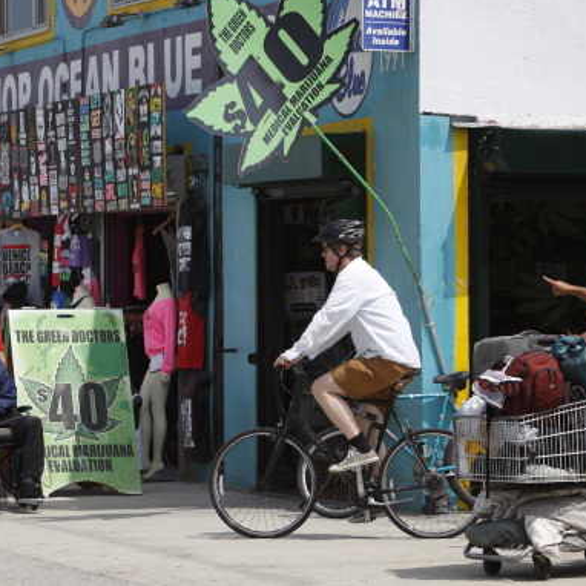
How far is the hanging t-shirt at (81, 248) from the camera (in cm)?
1812.5
